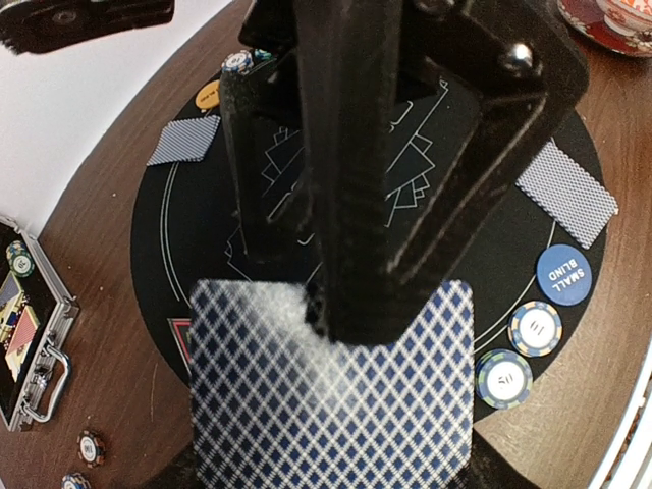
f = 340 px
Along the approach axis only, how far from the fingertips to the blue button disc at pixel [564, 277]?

Still 0.132 meters.

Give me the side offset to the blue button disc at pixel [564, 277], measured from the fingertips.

Close to 0.172 meters to the right.

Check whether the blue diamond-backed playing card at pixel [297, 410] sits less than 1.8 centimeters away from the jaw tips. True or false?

false

